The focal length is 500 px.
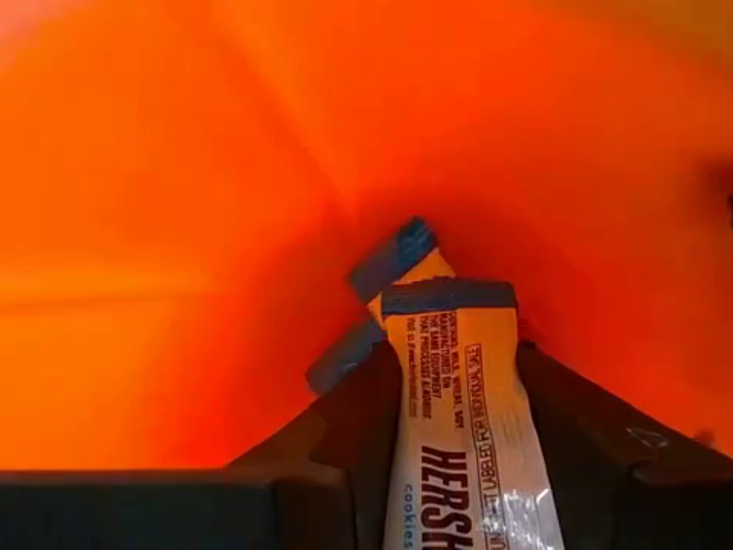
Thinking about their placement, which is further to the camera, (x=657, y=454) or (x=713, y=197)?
(x=713, y=197)

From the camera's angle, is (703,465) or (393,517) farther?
(393,517)

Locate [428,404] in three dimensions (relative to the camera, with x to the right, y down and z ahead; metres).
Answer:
(0.011, 0.022, 0.084)

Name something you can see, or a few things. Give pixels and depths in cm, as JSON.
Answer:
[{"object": "blue-and-white bar", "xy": [466, 443], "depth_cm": 7.9}]

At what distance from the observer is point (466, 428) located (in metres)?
0.081

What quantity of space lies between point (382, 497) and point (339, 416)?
0.019 meters

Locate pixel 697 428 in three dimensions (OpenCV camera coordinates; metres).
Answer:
(0.072, 0.033, 0.100)

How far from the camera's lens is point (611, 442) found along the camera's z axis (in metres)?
0.061

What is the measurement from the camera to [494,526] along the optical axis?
0.240 ft

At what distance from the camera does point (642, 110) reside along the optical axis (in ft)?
0.316

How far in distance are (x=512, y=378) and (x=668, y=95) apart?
65 millimetres

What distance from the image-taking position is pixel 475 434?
0.262 ft

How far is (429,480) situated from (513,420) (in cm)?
1.7

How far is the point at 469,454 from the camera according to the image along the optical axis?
3.07 inches

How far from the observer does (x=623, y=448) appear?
59 mm

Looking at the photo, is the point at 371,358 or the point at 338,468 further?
the point at 371,358

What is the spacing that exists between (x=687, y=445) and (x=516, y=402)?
0.093ft

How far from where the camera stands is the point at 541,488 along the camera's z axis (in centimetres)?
7.5
